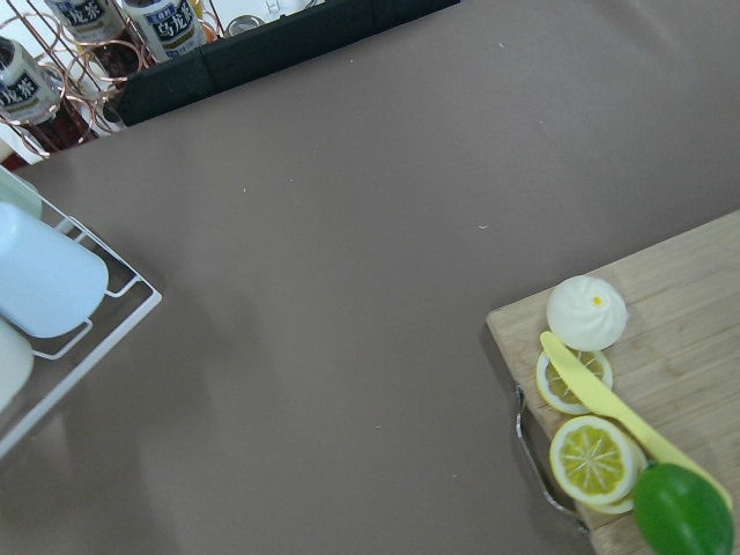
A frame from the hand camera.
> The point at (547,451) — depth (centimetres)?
about 40.9 centimetres
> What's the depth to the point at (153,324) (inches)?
about 18.8 inches
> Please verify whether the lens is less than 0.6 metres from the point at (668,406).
yes
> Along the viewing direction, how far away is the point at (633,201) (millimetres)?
about 488 millimetres
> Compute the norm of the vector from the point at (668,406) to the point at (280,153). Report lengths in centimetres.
about 40.9 centimetres
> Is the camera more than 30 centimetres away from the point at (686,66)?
yes
